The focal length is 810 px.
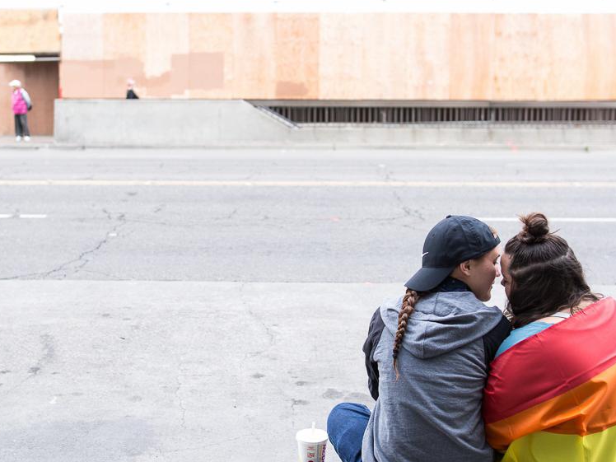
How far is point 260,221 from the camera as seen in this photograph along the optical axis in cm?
964

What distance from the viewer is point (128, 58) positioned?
2397 cm

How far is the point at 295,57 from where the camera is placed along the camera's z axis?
23.8 m

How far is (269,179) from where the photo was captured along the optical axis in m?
13.3

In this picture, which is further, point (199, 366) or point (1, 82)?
point (1, 82)

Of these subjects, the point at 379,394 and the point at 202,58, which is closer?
the point at 379,394

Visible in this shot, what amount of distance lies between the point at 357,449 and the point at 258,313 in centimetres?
283

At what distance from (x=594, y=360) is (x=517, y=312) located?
337mm

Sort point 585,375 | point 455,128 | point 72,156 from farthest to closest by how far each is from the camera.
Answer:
point 455,128 > point 72,156 > point 585,375

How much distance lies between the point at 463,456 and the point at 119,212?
7934 millimetres

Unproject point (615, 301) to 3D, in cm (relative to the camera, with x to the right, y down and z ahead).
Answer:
(106, 24, 283)

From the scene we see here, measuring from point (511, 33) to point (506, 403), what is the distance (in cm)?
2244

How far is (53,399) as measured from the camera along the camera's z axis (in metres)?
4.49

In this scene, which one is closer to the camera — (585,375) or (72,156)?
(585,375)

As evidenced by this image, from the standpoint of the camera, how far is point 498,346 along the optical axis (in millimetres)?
2848

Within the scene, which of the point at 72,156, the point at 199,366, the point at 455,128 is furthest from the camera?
the point at 455,128

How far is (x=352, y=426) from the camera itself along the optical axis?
336 cm

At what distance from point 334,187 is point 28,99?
13.0m

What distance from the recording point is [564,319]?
2.77 metres

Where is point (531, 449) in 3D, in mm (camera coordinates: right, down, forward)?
(772, 750, 2854)

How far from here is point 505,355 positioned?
9.17ft

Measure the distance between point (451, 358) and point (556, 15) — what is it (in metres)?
22.9

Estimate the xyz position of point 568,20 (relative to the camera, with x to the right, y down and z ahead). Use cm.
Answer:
(764, -619, 2357)
